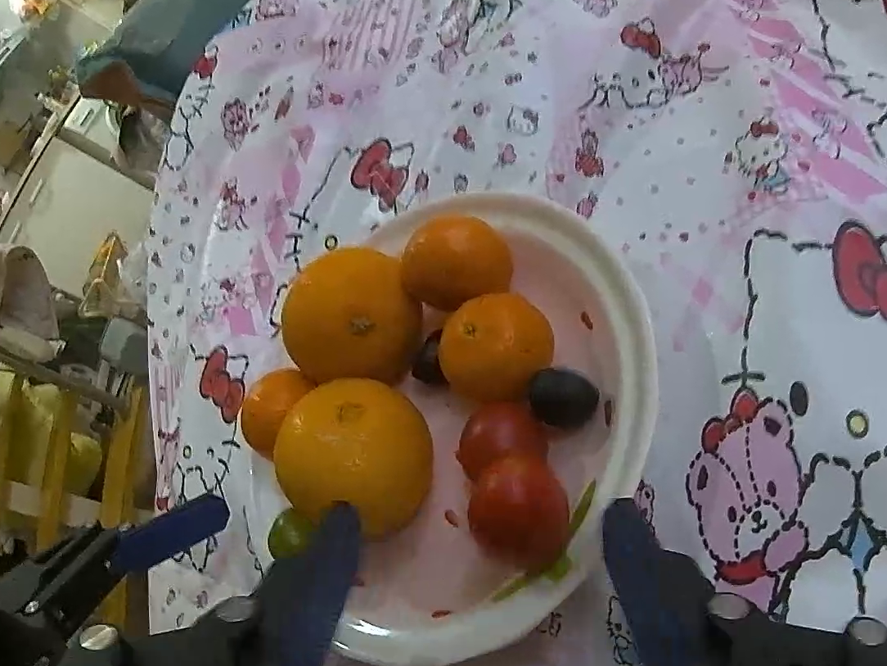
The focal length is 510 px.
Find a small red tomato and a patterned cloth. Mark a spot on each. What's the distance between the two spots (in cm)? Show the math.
Small red tomato: pixel (499, 430), depth ~ 16.7 cm
Patterned cloth: pixel (849, 93), depth ~ 13.7 cm
Gap in the image plane ~ 19.3 cm
Depth gap = 16.7 - 13.7 = 3.0 cm
Total distance = sqrt(gap in the image plane**2 + depth gap**2) = sqrt(19.3**2 + 3.0**2) = 19.5 cm
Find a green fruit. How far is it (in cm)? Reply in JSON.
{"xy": [290, 533], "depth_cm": 18.5}
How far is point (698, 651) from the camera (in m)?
0.067
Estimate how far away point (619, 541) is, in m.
0.099
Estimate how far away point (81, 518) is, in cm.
113.5
